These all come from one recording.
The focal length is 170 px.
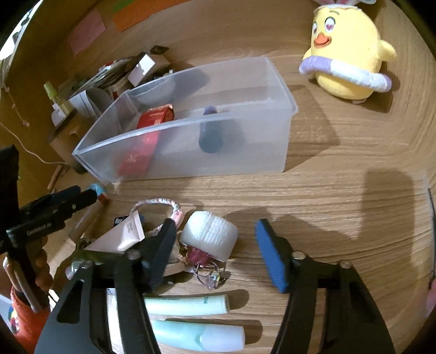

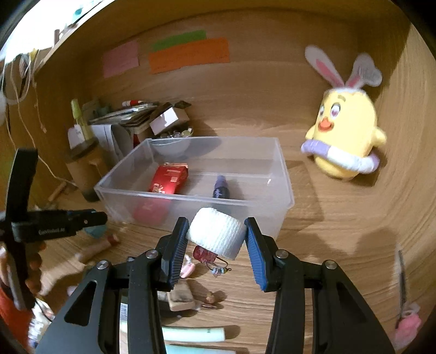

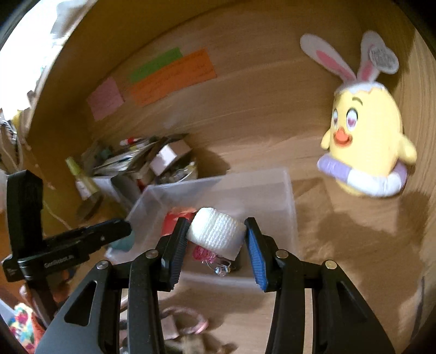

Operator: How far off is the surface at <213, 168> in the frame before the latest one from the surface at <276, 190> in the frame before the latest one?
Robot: approx. 13.9 centimeters
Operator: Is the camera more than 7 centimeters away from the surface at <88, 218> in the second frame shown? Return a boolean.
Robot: true
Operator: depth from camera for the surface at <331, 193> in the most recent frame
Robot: approx. 24.2 centimeters
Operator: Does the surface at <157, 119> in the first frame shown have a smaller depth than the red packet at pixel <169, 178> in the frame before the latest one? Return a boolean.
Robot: true
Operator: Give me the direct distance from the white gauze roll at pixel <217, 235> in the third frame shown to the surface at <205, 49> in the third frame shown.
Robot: approx. 31.2 centimeters
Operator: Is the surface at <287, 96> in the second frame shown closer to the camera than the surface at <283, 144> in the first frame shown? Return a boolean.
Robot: false
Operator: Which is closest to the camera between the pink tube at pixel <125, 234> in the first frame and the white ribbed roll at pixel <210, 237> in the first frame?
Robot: the white ribbed roll
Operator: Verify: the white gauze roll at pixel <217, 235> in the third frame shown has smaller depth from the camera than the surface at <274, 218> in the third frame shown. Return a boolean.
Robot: true
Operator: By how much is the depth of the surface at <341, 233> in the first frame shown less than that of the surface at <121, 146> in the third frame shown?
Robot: 33.5 centimeters
